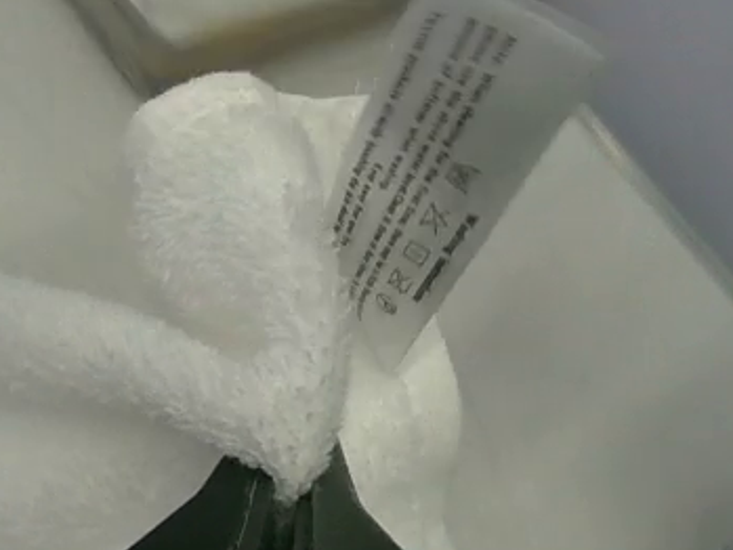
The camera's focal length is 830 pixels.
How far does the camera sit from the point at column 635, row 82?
30.0 inches, roughly.
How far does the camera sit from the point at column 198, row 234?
5.9 inches, roughly.
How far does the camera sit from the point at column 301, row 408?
4.8 inches, roughly.
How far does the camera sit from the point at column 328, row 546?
3.4 inches, roughly.
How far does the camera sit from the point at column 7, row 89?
21.3 inches, roughly.
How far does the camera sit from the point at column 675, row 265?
28.2 inches, roughly.
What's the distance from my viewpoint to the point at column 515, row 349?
Its depth is about 23.7 inches.
